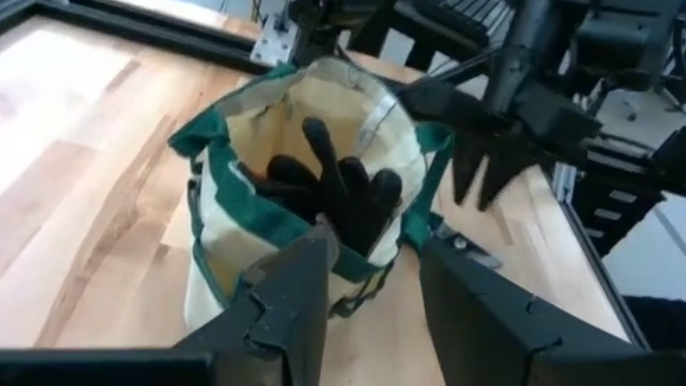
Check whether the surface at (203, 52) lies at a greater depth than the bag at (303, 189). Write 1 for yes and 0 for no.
1
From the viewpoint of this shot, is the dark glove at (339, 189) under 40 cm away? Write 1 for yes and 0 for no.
1
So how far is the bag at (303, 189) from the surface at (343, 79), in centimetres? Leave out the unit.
8
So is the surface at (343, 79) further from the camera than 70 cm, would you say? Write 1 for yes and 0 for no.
0
